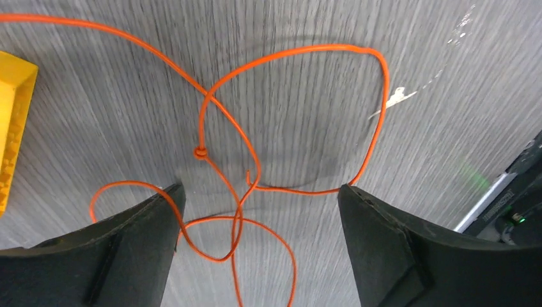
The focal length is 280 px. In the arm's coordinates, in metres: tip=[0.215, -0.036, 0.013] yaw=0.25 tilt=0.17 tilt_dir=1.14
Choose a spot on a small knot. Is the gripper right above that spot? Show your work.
Small knot: at (200, 151)
Going straight down, the gripper lands at: (263, 179)
Error right in the picture ≈ -0.030 m
Error up in the picture ≈ 0.026 m
Picture right, in the arm's axes = (cos(yaw), sin(yaw)) = (cos(0.25), sin(0.25)) = (0.969, 0.247)
Picture up, in the arm's axes = (-sin(yaw), cos(yaw)) = (-0.247, 0.969)
Move = error right * picture right + error up * picture up = -0.030 * (0.969, 0.247) + 0.026 * (-0.247, 0.969) = (-0.035, 0.018) m
New position = tip + move = (0.215, -0.036) + (-0.035, 0.018) = (0.180, -0.018) m
Length of the move = sqrt((-0.035)^2 + 0.018^2) = 0.039 m
Lined up (within 0.02 m)? 0.039 >= 0.02, so no
